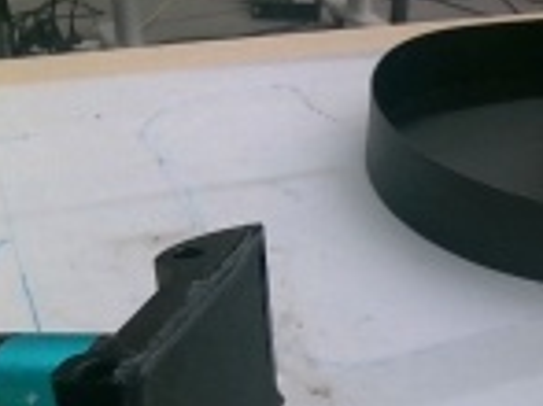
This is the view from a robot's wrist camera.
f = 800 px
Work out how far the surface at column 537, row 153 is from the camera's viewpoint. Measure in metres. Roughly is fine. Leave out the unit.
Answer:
0.32
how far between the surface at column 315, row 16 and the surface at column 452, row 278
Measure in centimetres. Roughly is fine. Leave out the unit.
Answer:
200
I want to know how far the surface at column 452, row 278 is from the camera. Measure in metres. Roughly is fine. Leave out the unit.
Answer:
0.25
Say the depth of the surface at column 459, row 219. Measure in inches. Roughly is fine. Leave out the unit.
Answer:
10
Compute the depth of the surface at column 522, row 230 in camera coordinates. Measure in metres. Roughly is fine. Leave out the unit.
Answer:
0.24
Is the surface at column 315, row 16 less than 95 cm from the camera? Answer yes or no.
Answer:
no
